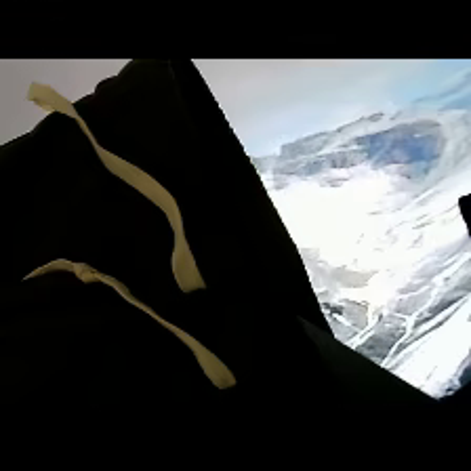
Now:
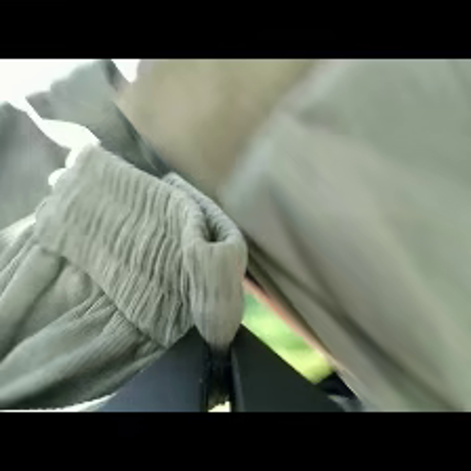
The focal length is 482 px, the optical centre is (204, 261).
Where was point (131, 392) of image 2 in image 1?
moved
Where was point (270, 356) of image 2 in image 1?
on the gripper
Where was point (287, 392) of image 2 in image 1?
on the gripper
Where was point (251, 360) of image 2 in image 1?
on the gripper
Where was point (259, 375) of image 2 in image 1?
on the gripper
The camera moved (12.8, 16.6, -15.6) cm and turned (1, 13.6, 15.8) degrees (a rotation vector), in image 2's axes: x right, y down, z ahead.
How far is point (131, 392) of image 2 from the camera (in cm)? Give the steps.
In image 1: it moved, so can't triangulate
Depth by eye ≈ 12.9 cm
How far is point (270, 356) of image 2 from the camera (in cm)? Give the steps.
In image 1: it moves with the camera, so can't triangulate
Depth by eye ≈ 15.5 cm
